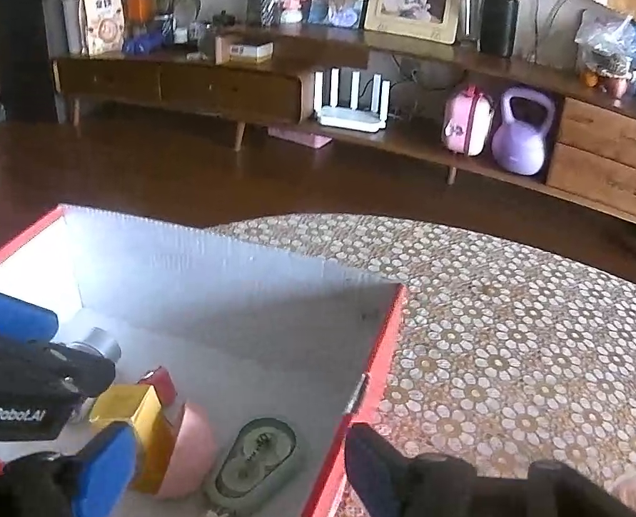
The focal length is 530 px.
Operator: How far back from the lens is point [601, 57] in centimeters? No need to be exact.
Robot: 142
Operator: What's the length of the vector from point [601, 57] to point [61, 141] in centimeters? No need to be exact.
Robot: 212
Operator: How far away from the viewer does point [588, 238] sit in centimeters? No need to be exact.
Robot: 166
